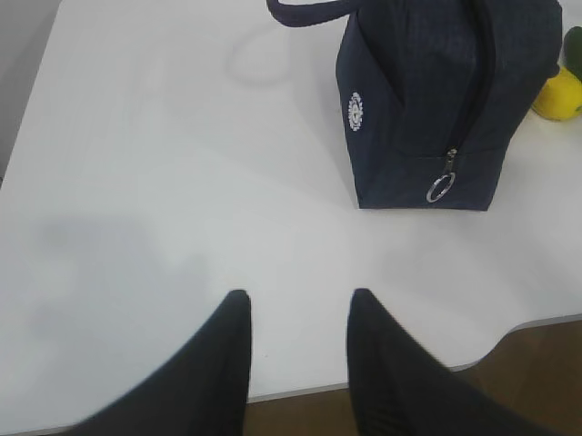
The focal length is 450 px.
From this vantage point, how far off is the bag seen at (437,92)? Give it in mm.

349 mm.

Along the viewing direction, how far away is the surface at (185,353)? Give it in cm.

8.4 cm.

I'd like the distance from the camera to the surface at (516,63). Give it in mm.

322 mm.

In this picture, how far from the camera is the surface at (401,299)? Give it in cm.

40.4 cm.

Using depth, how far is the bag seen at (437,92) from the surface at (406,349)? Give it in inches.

11.8 in.

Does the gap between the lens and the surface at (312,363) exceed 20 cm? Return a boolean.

True

